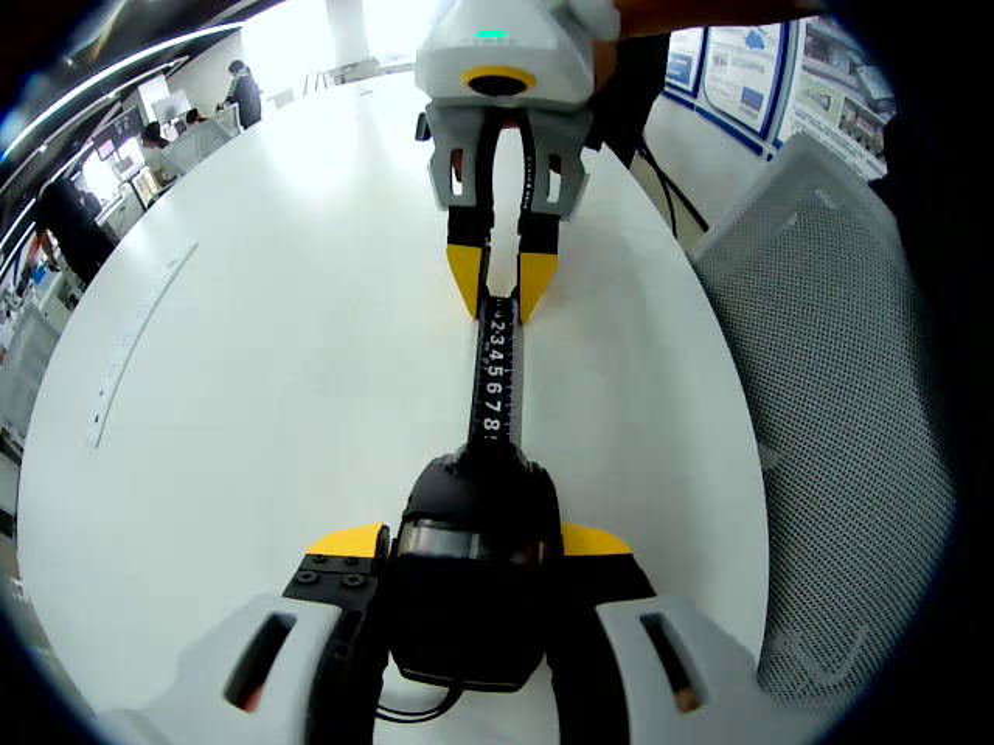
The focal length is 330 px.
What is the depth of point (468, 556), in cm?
6.7
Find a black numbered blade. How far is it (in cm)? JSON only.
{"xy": [494, 415], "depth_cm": 15.9}
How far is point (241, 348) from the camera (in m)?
0.195
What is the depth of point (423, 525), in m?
0.073
